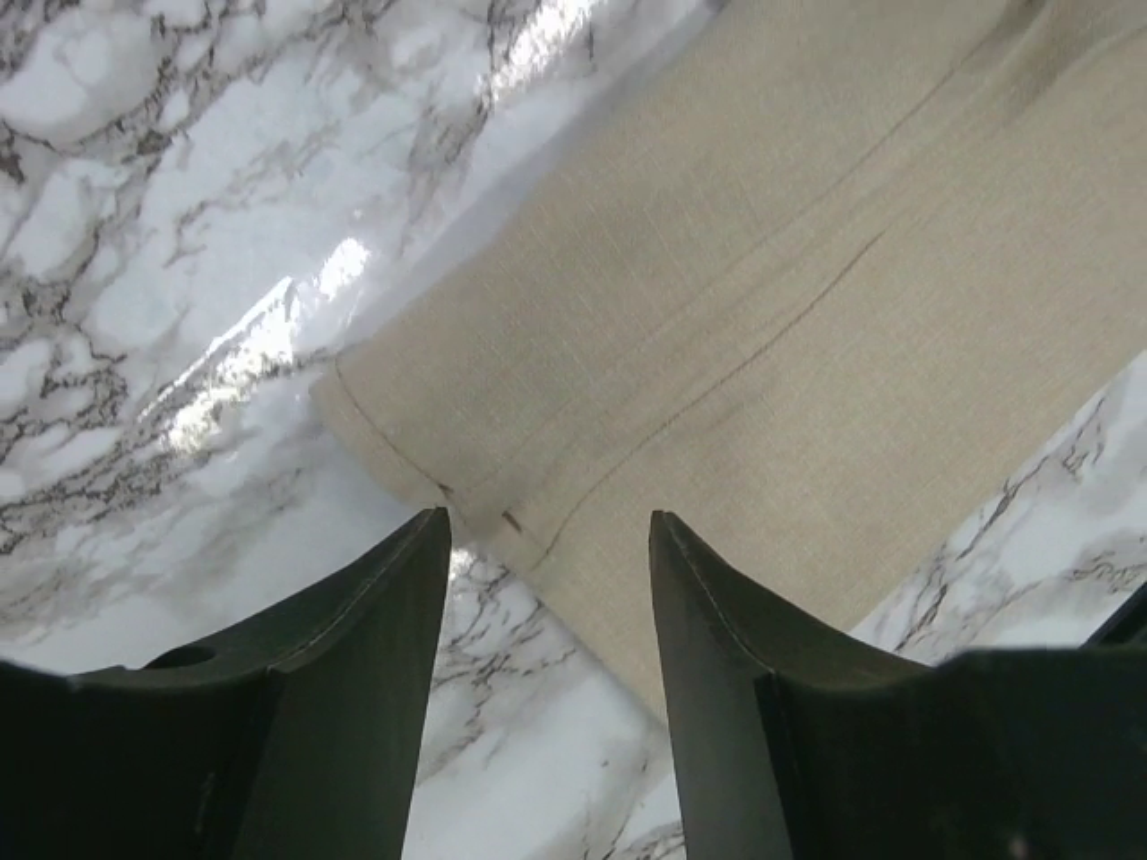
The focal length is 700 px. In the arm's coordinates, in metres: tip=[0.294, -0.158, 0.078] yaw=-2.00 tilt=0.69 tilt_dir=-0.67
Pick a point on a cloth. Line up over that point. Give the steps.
Cloth: pixel (834, 273)
Spot straight below the gripper: (519, 464)
Gap right in the picture ≈ 0.096 m
Gap up in the picture ≈ 0.054 m
Picture right, in the arm's axes = (cos(yaw), sin(yaw)) = (cos(-2.00), sin(-2.00)) = (-0.416, -0.909)
Picture up, in the arm's axes = (-sin(yaw), cos(yaw)) = (0.909, -0.416)
Move = gap right × picture right + gap up × picture up = 0.096 × (-0.416, -0.909) + 0.054 × (0.909, -0.416) = (0.009, -0.110) m
New position = tip + move = (0.294, -0.158) + (0.009, -0.110) = (0.303, -0.268) m
Distance to move = √(0.009² + (-0.110)²) = 0.110 m
Lined up already (within 0.02 m)? 0.110 ≥ 0.02, so no
